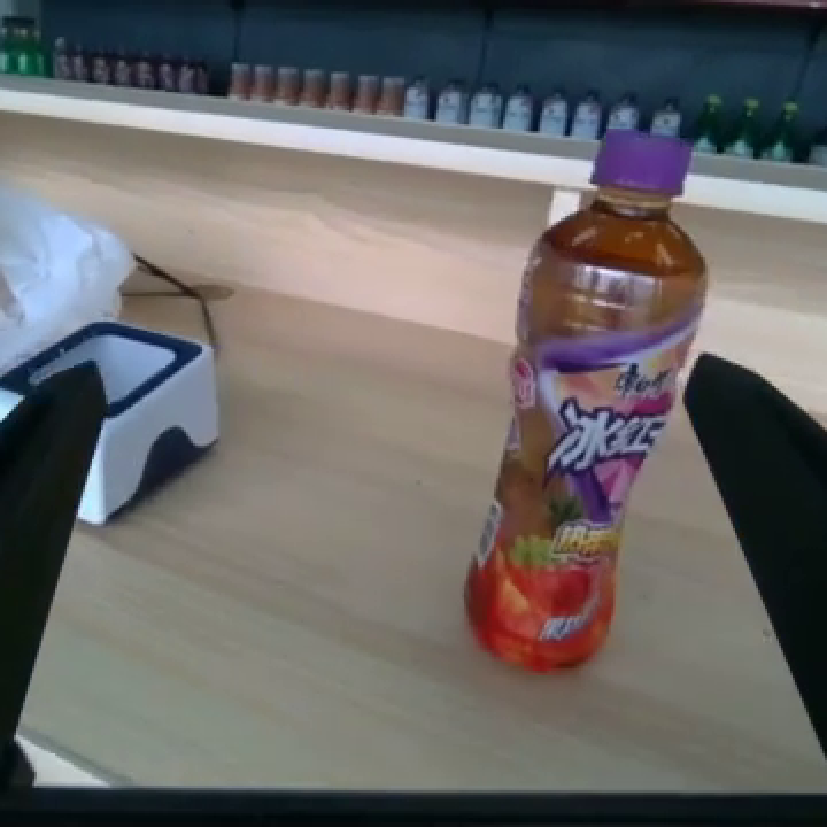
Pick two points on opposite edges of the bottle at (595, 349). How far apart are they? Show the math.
True span ≈ 21.1 cm
Edges: (507, 657), (657, 136)
Span in the image = √((657 − 507)² + (657 − 136)²) = 542 px
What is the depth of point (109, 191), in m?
0.80
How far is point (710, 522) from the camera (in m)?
0.43
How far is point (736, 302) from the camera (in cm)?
56.2
